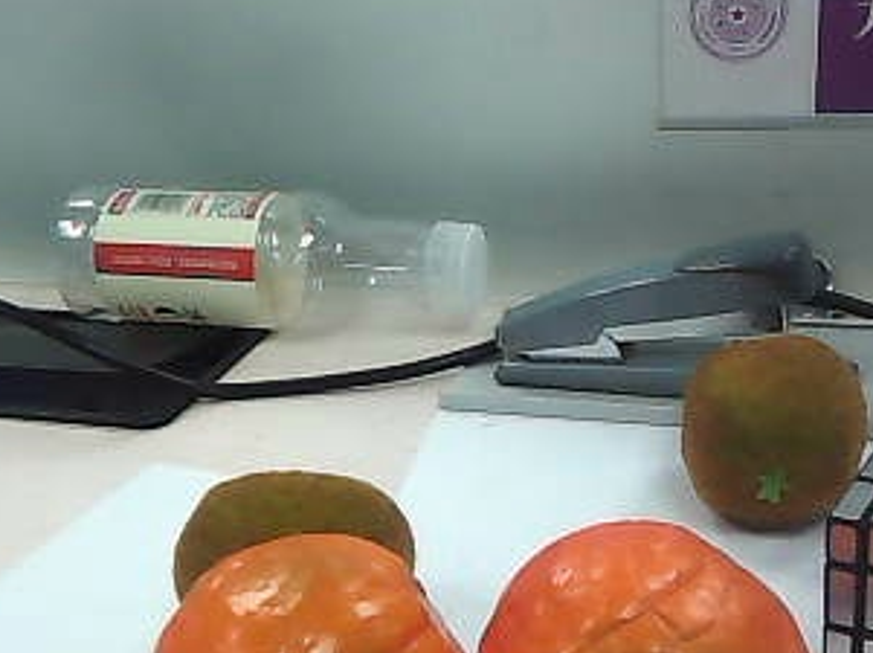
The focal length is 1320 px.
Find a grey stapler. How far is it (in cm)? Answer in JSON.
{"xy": [630, 329], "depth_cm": 50.7}
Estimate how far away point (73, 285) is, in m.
0.638
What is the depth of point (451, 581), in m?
0.421
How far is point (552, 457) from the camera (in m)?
0.484
